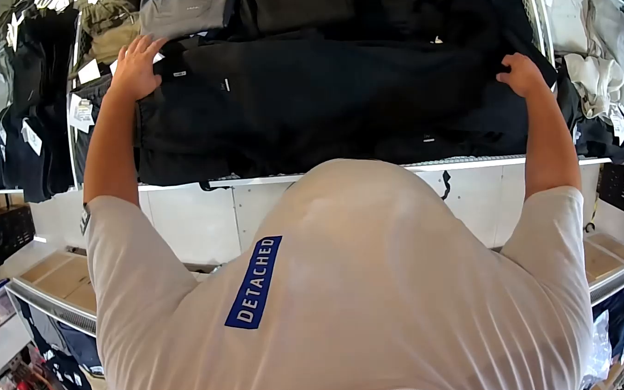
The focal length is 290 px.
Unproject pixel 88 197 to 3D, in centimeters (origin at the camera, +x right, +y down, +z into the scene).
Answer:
(-31.3, 1.2, 30.7)

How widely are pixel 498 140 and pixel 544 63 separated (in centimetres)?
28.4

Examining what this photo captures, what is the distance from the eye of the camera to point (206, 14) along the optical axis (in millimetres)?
523

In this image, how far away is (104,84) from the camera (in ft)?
1.817

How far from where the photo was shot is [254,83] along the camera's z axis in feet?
1.758

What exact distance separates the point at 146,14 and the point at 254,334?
0.741m

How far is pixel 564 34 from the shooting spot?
0.520 metres

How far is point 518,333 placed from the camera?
176mm

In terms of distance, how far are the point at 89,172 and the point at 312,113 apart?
1.465 feet

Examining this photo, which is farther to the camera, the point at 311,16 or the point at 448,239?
the point at 311,16

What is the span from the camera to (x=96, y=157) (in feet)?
1.070

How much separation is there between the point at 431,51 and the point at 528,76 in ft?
0.735

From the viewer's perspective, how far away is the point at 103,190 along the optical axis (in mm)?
317

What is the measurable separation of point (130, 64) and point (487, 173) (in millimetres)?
1683

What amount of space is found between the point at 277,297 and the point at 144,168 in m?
0.571

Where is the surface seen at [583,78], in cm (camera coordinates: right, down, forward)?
(73.9, -29.2, 45.0)

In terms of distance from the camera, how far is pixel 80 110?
0.572m

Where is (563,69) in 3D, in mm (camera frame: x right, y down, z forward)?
(734, -345, 517)

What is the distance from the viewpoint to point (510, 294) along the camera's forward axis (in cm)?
20.9
